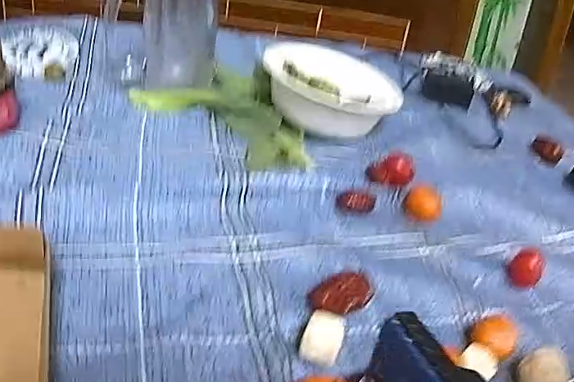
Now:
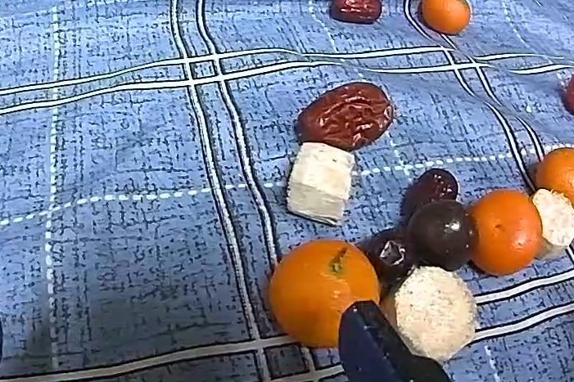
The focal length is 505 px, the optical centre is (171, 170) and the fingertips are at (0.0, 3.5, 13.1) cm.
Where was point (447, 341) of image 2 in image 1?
out of view
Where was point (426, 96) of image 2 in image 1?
[400, 275]
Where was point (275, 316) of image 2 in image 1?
out of view
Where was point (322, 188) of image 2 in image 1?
[322, 341]
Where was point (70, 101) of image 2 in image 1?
[148, 260]
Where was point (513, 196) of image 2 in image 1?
[452, 349]
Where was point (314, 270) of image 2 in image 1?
out of view
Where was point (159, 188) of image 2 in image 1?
[215, 333]
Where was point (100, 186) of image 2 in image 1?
[175, 329]
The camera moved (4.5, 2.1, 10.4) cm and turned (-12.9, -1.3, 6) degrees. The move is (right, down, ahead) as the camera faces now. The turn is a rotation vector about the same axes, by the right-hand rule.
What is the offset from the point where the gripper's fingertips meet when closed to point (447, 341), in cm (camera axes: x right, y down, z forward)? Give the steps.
Match in image 1: out of view, so can't triangulate
Depth by eye ≈ 13.7 cm
Right of the camera ≈ 8.8 cm
Down from the camera ≈ 5.5 cm
Offset = (right, down, depth) − fingertips = (8.8, 5.5, 13.7) − (0.0, 3.5, 13.1) = (8.8, 2.0, 0.6) cm
If I closed now, would that point be between the fingertips? no
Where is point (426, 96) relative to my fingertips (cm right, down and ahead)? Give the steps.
Match in image 1: (400, 275)
Lens distortion: too large to triangulate
Depth by eye ≈ 23.4 cm
Right of the camera ≈ 13.1 cm
Down from the camera ≈ -3.8 cm
Offset = (right, down, depth) − fingertips = (13.1, -3.8, 23.4) − (0.0, 3.5, 13.1) = (13.1, -7.3, 10.3) cm
If I closed now, would that point be between the fingertips? no
